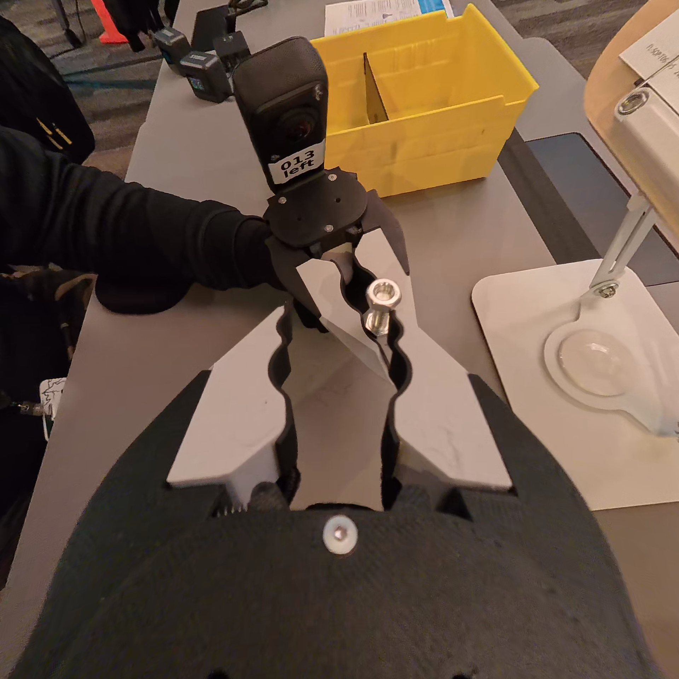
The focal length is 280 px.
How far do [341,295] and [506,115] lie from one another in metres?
0.299

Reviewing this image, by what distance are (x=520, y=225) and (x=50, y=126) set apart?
1.534 metres

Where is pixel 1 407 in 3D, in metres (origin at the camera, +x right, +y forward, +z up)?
(-0.319, 0.269, -0.064)

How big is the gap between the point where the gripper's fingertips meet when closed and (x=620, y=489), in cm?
26.9

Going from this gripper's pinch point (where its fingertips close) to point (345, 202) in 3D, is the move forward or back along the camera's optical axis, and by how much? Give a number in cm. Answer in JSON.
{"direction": "forward", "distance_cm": 4.9}

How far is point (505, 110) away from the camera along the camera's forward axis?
30.0 cm

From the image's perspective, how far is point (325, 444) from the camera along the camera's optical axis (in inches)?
10.61

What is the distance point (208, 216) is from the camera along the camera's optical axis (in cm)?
29.3

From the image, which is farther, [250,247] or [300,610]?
[250,247]

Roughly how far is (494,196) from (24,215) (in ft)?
1.728

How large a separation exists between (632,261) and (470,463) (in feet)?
1.294

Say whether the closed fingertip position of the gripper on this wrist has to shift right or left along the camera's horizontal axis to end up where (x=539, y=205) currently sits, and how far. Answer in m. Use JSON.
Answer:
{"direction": "right", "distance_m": 0.249}

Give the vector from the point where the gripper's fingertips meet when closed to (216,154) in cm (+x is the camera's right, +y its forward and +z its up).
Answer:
(-20.9, 33.3, 30.1)

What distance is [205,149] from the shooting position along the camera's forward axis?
1.633 ft

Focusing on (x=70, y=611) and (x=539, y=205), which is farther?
(x=539, y=205)

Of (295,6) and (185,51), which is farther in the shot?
(295,6)

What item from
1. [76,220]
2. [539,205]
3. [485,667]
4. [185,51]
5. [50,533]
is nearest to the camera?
[485,667]

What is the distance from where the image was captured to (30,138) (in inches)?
11.69

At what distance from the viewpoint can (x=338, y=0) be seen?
710 mm

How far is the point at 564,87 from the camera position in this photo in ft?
1.455

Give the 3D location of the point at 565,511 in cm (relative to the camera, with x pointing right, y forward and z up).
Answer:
(4.5, 5.7, -3.4)

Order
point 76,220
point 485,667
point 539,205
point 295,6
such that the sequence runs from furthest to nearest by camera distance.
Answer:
point 295,6
point 539,205
point 76,220
point 485,667

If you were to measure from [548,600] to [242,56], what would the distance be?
35.27 inches

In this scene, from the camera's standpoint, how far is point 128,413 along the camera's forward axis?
306mm

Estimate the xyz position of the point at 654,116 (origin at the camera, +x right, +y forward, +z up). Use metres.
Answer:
(0.157, 0.142, 0.111)

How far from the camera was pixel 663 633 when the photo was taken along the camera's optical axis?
193mm

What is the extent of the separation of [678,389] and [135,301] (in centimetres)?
56.3
